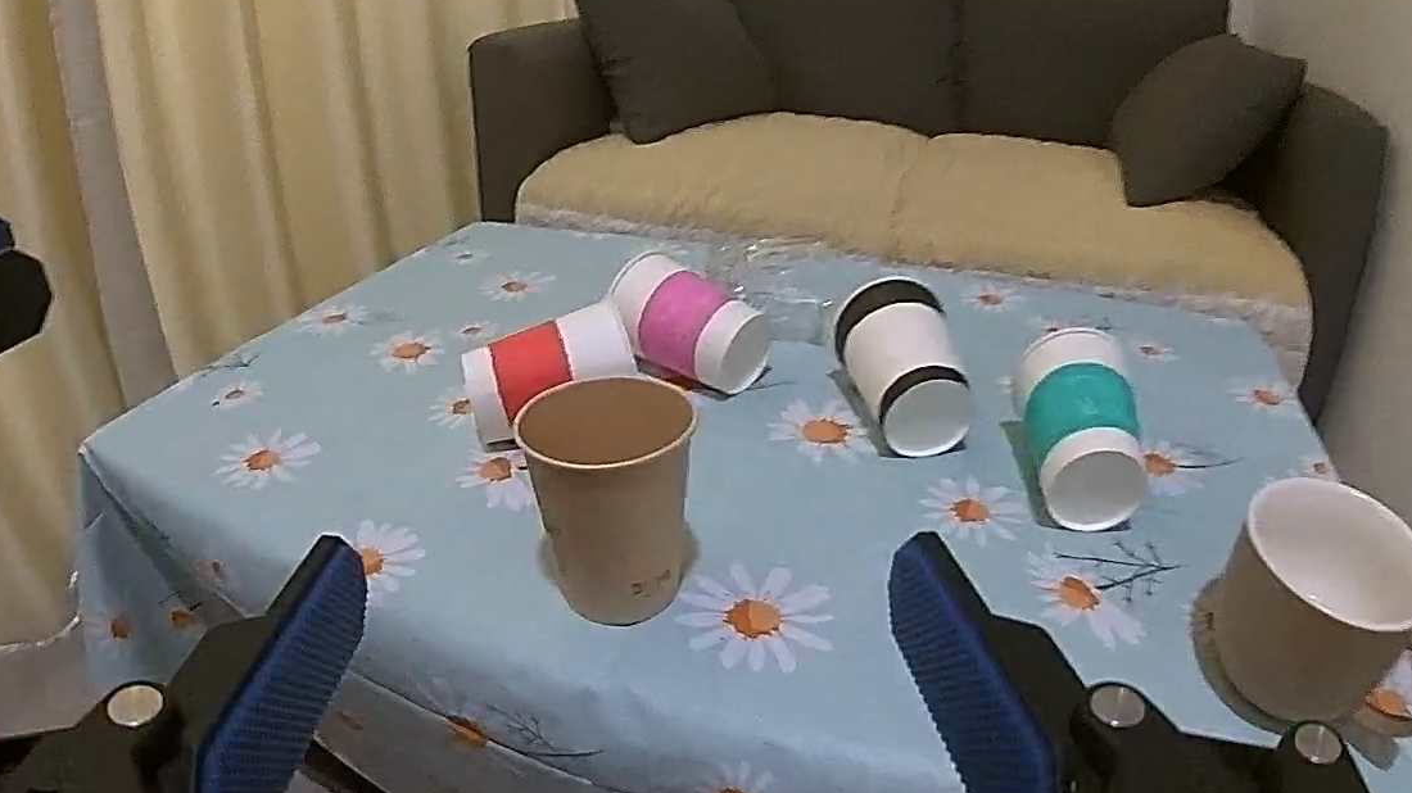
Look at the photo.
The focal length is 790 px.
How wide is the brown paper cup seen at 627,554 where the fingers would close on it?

2.2 in

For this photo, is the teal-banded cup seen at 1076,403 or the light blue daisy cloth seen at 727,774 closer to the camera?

the light blue daisy cloth

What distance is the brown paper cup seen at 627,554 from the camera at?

11.9 in

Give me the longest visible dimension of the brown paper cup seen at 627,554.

4.1 in

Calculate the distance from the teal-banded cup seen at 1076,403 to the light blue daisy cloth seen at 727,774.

9.5 in

